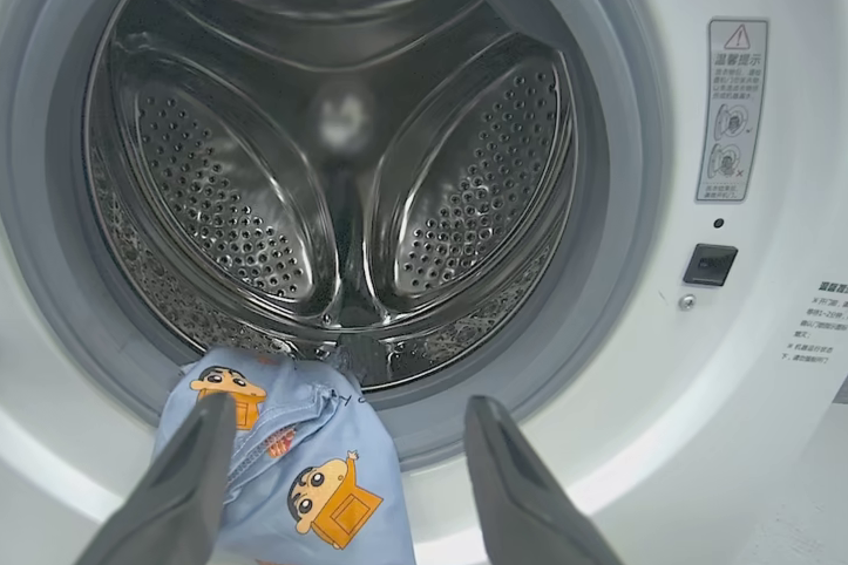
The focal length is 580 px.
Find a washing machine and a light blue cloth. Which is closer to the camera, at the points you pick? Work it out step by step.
Washing machine: pixel (61, 88), depth ≈ 25.7 cm
Light blue cloth: pixel (317, 516), depth ≈ 33.9 cm
Comparison: 25.7 < 33.9
Closer: washing machine
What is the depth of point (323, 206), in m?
0.643
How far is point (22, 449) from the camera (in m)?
0.355
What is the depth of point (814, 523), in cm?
82.3
